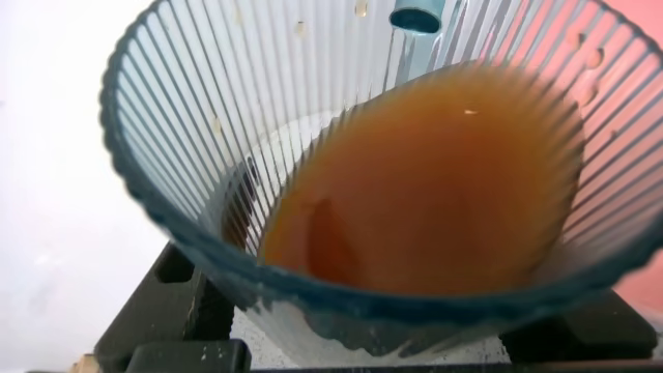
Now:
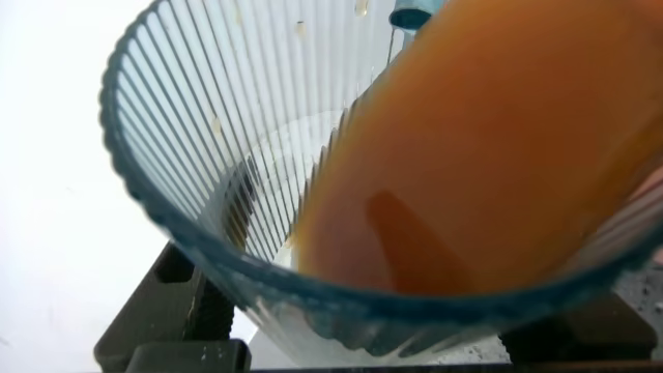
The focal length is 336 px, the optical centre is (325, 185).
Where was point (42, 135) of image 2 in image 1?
out of view
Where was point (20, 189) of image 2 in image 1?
out of view
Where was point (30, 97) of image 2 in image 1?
out of view
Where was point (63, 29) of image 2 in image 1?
out of view
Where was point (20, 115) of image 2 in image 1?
out of view
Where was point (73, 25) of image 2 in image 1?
out of view
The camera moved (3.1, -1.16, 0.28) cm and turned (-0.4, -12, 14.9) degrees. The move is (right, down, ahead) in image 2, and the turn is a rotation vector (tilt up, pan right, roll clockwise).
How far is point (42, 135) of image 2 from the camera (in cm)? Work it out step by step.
Match in image 1: out of view, so can't triangulate
Depth ≈ 31.2 cm
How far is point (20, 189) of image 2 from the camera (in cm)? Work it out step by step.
Match in image 1: out of view, so can't triangulate
Depth ≈ 33.5 cm
